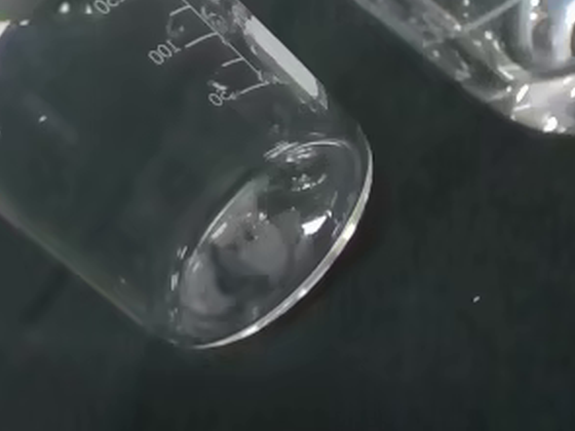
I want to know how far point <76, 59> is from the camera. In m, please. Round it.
about 0.22 metres
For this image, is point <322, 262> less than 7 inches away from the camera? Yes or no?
no
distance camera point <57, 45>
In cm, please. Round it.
about 22 centimetres
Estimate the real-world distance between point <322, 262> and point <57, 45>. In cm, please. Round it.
about 7 centimetres
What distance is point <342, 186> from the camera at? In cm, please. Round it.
about 25 centimetres
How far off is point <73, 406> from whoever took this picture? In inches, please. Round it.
about 11 inches
